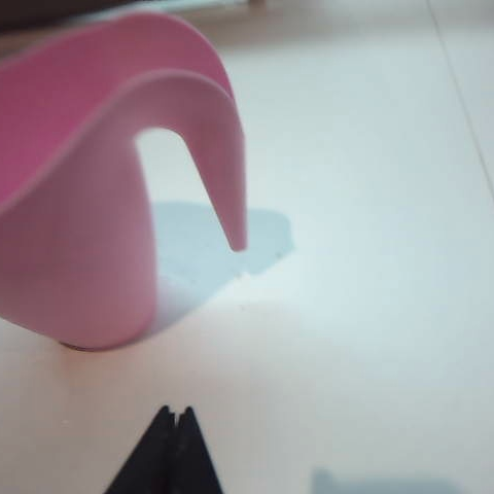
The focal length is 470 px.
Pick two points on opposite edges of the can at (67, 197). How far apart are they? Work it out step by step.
Physical size ≈ 21.1 cm
Edge pixels: (29, 48), (106, 348)
Size in pixels = sqrt((106 - 29)^2 + (348 - 48)^2) = 310 px
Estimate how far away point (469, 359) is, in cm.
31.8
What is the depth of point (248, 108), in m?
0.49
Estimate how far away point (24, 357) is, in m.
0.38
